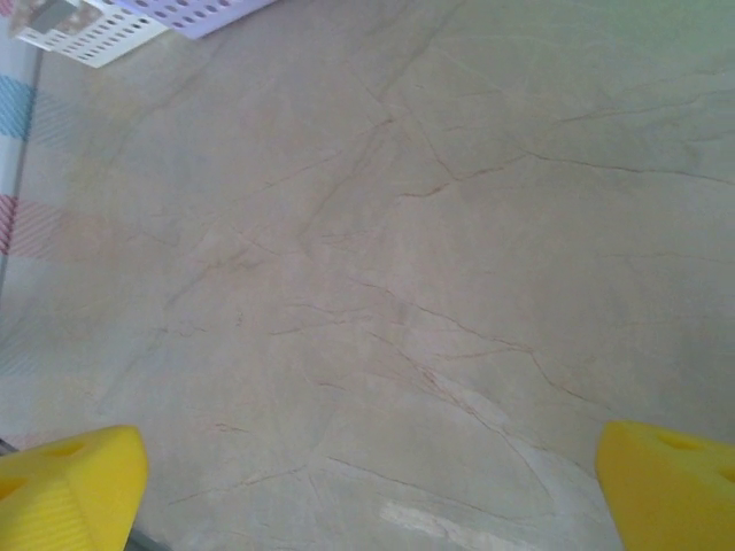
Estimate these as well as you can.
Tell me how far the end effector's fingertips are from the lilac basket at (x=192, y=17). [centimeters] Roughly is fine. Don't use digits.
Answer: Thirty-seven centimetres.
